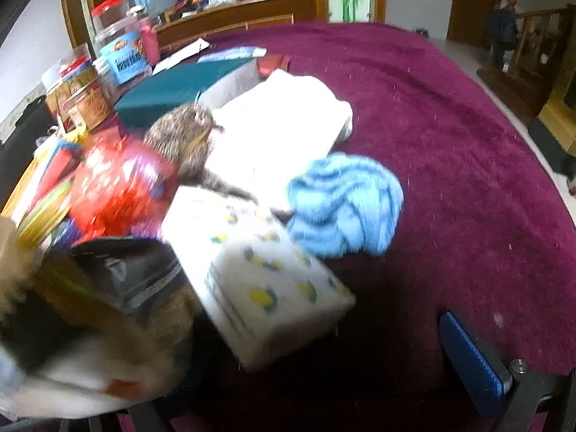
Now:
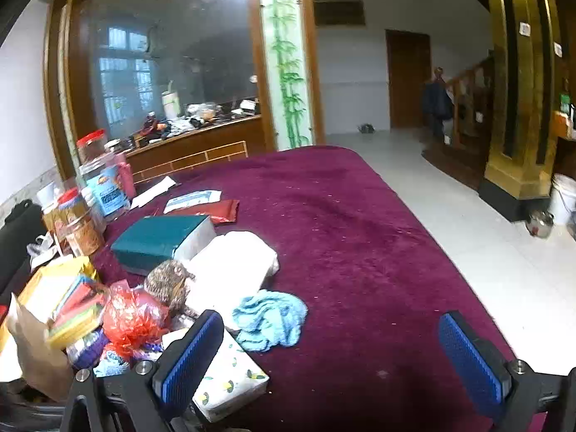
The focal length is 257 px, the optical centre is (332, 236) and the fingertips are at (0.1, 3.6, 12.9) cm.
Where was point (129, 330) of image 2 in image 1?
[102, 201]
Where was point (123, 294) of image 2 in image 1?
[105, 145]
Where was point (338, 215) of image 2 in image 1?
[424, 91]
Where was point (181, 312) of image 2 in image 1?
[197, 182]
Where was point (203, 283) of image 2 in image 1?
[237, 140]
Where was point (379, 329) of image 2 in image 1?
[493, 250]
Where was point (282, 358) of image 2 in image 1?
[362, 276]
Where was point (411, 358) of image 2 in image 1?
[530, 303]
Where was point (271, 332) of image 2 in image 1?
[355, 226]
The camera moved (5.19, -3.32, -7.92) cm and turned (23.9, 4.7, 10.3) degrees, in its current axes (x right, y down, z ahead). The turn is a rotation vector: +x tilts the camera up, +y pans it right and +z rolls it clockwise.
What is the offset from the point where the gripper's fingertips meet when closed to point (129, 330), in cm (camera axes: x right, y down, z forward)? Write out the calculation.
Match in image 1: (102, 201)
Lens distortion: too large to triangulate
Estimated depth: about 14.0 cm
Right of the camera: about -15.4 cm
Down from the camera: about 7.1 cm
From the fingertips = (right, down, depth) - fingertips = (-15.4, 7.1, 14.0) - (0.1, 3.6, 12.9) = (-15.5, 3.5, 1.1) cm
If I closed now, would that point be between the fingertips? no
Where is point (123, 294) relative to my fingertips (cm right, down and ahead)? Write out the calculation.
Match in image 1: (105, 145)
Lens distortion: too large to triangulate
Estimated depth: about 15.6 cm
Right of the camera: about -17.3 cm
Down from the camera: about 4.8 cm
From the fingertips = (right, down, depth) - fingertips = (-17.3, 4.8, 15.6) - (0.1, 3.6, 12.9) = (-17.4, 1.2, 2.7) cm
If I closed now, would that point be between the fingertips? no
